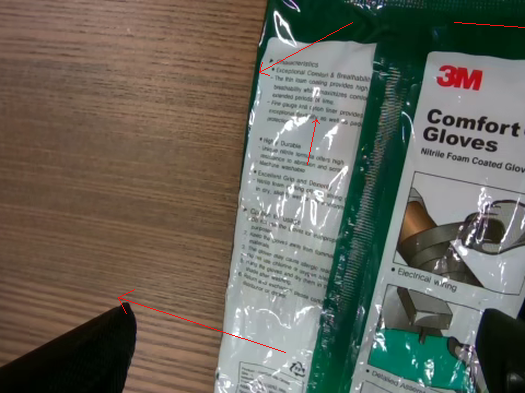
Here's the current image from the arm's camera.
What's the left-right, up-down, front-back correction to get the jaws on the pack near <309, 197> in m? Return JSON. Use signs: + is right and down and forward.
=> {"right_m": 0.001, "down_m": -0.005, "forward_m": 0.071}
